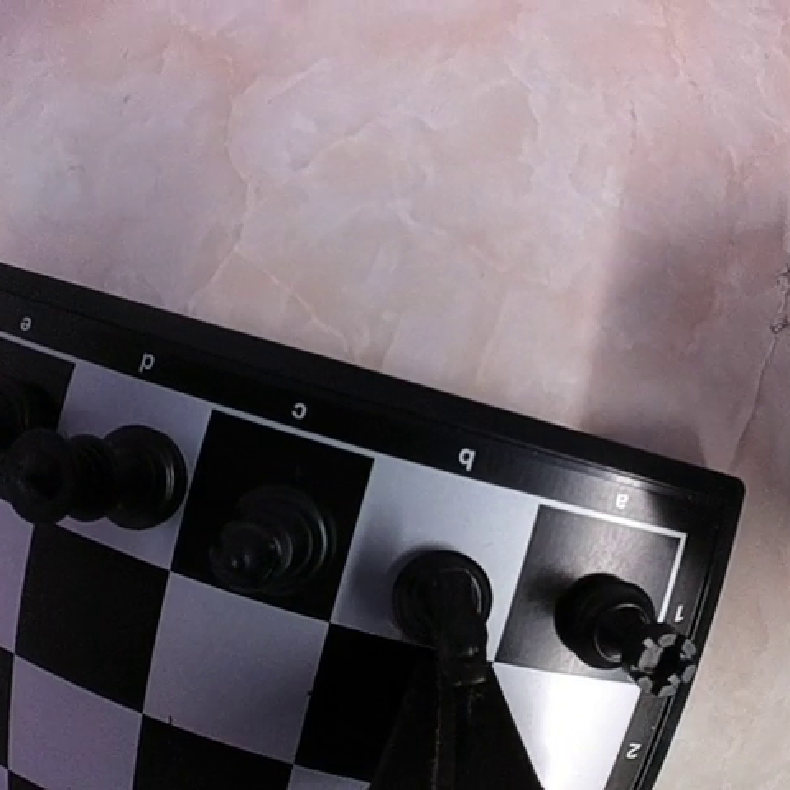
How far do I need to slide sideways to line up with the black-and-white checkered chessboard at <89, 659> (centimetres)? No need to be exact. Count right as positive.

-7

Along the viewing direction, how far away is the black-and-white checkered chessboard at <89, 659> (centimetres)? No need to be exact.

9

